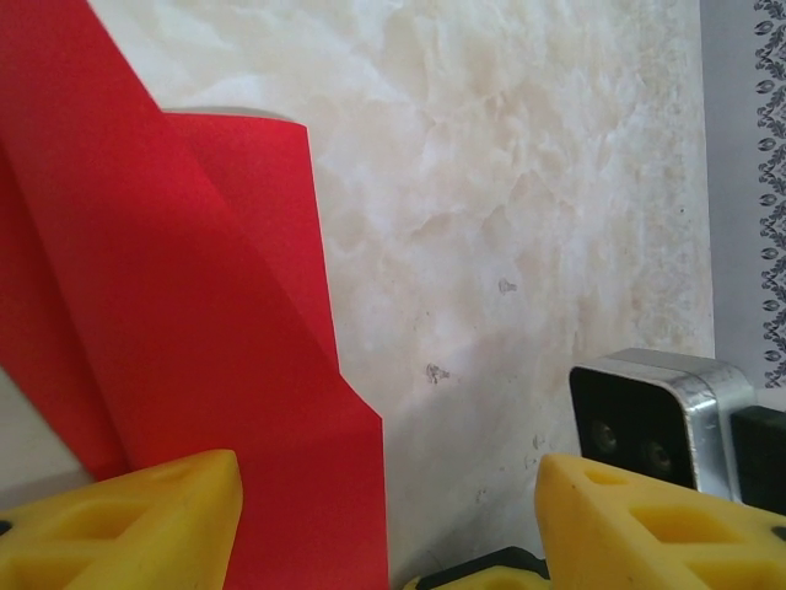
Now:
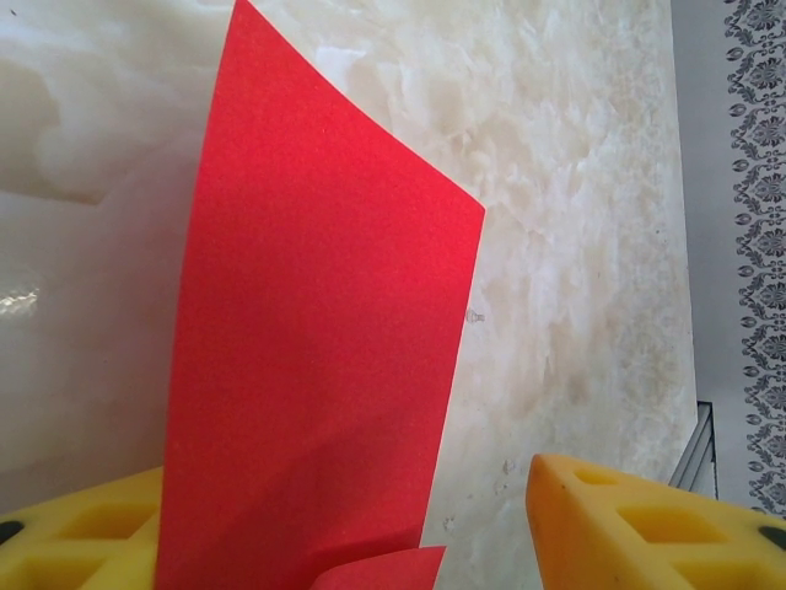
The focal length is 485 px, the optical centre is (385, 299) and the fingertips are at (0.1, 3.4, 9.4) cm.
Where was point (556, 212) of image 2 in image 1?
[586, 183]
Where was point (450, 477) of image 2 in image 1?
[482, 449]
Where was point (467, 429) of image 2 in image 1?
[499, 400]
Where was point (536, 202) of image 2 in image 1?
[566, 172]
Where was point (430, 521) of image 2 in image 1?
[462, 493]
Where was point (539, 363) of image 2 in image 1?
[568, 337]
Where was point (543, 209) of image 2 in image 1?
[573, 180]
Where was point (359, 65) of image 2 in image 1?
[396, 17]
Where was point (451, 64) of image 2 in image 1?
[486, 22]
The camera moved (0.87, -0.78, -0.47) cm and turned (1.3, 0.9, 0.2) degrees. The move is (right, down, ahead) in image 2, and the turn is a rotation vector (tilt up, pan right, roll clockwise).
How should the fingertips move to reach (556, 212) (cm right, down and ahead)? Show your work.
Match in image 1: (586, 183)
Lens distortion: small
Corrected for the turn = (586, 183) rotated by (-1.3, -0.9, -0.2) degrees = (576, 195)
Shift in x = 576 - 556 = 20 px
Pixels from centre = 576 - 385 = 191 px
Depth = (focal length * move right - pixels from centre * move ahead) / shift = (485 * 0.87 - 191 * (-0.47)) / 20 = (421.95 - (-89.77)) / 20 = 511.72 / 20 = 25.6 cm
Right of the camera = (x - centre x) * depth / focal length = (556 - 385) * 25.6 / 485 = 9.0 cm
Down from the camera = (y - centre y) * depth / focal length = (212 - 299) * 25.6 / 485 = -4.6 cm
Offset = (right, down, depth) - fingertips = (9.0, -4.6, 25.6) - (0.1, 3.4, 9.4) = (8.9, -8.0, 16.2) cm
Would closing now pinch that exact spot? no
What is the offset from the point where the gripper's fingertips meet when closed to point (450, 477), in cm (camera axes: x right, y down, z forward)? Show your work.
Match in image 1: (482, 449)
Lens distortion: small
Corrected for the turn = (482, 449) rotated by (-1.3, -0.9, -0.2) degrees = (475, 460)
Shift in x = 475 - 450 = 25 px
Pixels from centre = 475 - 385 = 90 px
Depth = (focal length * move right - pixels from centre * move ahead) / shift = (485 * 0.87 - 90 * (-0.47)) / 25 = (421.95 - (-42.3)) / 25 = 464.25 / 25 = 18.6 cm
Right of the camera = (x - centre x) * depth / focal length = (450 - 385) * 18.6 / 485 = 2.5 cm
Down from the camera = (y - centre y) * depth / focal length = (477 - 299) * 18.6 / 485 = 6.8 cm
Offset = (right, down, depth) - fingertips = (2.5, 6.8, 18.6) - (0.1, 3.4, 9.4) = (2.4, 3.4, 9.2) cm
Would closing now pinch that exact spot? no
